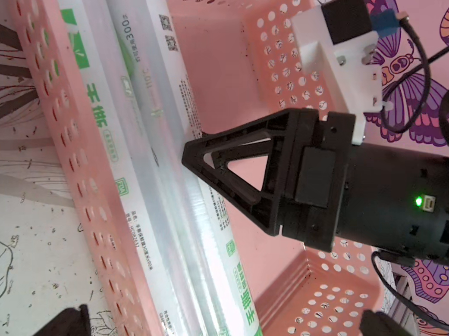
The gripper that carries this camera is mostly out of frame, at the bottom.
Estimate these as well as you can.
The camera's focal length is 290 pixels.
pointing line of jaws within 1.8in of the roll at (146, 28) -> nope
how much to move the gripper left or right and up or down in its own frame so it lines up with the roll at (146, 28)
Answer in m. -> left by 0.053m, up by 0.075m
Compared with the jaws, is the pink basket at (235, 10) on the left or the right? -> right
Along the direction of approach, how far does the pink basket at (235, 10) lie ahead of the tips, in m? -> about 0.277m
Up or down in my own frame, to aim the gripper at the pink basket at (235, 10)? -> up
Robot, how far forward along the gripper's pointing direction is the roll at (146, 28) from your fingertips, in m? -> about 0.148m
